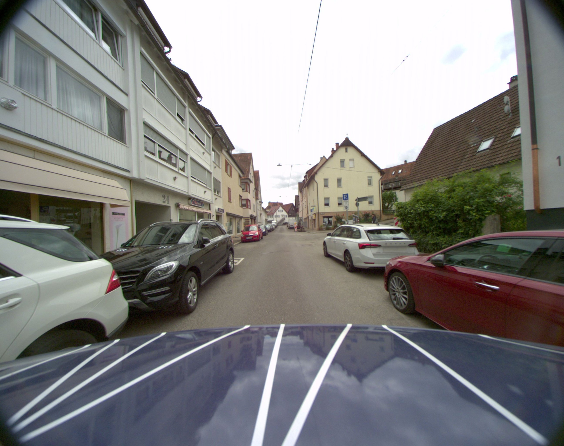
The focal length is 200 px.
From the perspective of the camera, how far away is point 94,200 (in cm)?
518

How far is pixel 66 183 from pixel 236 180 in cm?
2143

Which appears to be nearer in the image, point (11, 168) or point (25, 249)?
point (25, 249)

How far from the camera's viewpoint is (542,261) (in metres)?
1.65

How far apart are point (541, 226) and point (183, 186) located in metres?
13.1

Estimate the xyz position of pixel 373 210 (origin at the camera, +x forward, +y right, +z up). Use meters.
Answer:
(31.13, 14.16, 2.32)

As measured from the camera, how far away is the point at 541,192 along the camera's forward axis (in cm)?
413

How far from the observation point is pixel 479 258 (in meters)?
2.14

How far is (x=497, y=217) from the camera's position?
18.6 feet

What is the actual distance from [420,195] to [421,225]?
1500 millimetres

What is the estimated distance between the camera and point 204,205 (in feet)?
47.5

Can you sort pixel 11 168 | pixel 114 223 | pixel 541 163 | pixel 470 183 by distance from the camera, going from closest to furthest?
pixel 11 168 → pixel 541 163 → pixel 470 183 → pixel 114 223

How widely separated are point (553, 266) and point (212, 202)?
51.7ft

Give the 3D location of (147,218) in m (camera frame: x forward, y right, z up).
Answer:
(10.16, -6.97, 0.32)

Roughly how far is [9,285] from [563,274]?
4.21m

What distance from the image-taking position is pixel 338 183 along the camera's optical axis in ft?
103

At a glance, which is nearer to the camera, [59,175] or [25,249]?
[25,249]

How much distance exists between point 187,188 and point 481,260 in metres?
12.2

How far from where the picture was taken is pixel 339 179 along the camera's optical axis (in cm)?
3135

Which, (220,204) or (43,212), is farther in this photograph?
(220,204)

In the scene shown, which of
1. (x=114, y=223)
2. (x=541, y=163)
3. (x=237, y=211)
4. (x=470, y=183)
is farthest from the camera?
(x=237, y=211)

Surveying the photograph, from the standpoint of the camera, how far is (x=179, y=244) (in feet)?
20.0

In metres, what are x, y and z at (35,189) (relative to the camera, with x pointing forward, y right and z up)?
(3.94, -4.94, 0.71)
